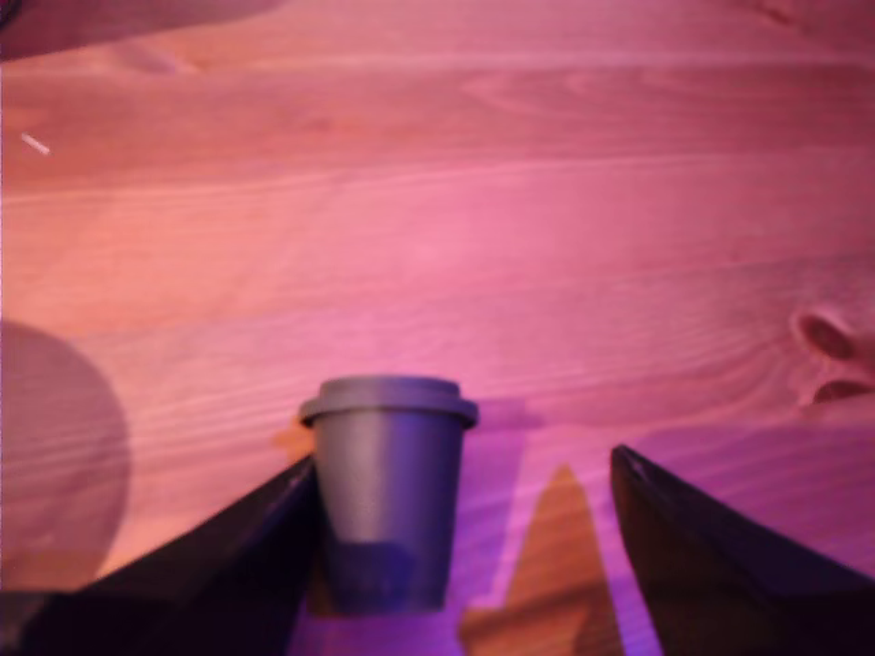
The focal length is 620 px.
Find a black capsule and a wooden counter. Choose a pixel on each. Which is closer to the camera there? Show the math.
Black capsule: at (387, 485), depth ≈ 11.2 cm
Wooden counter: at (547, 246), depth ≈ 18.4 cm
Compare the depths: 11.2 < 18.4
Closer: black capsule
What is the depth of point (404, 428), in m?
0.114
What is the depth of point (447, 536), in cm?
11.8
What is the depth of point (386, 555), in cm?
10.9
